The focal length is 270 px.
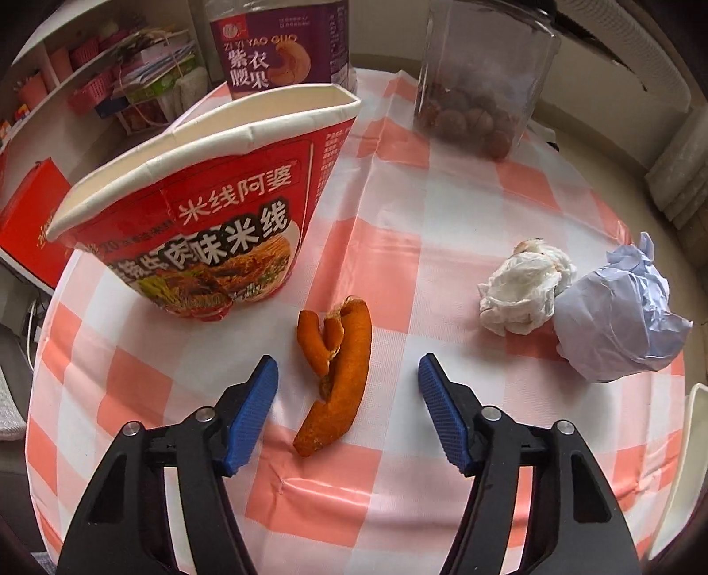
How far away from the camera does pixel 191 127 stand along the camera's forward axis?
2.62 inches

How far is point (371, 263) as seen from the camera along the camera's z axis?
141 mm

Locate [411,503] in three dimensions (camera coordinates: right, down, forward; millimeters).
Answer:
(28, 95, 94)

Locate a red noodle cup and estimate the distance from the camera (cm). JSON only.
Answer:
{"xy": [199, 221], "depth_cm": 7.5}

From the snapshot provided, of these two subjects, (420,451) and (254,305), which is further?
(254,305)

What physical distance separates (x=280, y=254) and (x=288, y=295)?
0.091 ft

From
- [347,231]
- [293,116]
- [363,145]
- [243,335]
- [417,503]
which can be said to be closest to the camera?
[293,116]

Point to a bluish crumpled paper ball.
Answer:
(620,323)

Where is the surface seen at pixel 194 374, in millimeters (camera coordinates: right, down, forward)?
(-78, 41, 118)

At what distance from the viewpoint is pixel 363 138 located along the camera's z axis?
185 mm

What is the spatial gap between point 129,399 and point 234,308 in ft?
0.29

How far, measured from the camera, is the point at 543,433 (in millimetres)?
64

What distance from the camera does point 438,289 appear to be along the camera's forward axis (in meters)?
0.14

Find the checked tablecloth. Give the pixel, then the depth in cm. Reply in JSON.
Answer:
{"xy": [398, 487], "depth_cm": 9.8}

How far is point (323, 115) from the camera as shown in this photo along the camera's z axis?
0.07 metres

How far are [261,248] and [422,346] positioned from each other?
85mm

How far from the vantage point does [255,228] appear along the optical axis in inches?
3.58

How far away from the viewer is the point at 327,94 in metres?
0.08

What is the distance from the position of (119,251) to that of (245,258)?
0.167 ft

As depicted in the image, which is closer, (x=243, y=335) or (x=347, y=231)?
(x=243, y=335)

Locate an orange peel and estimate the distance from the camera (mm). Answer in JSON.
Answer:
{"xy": [339, 367], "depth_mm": 104}

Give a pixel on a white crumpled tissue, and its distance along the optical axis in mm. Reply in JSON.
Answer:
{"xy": [522, 292], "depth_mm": 103}
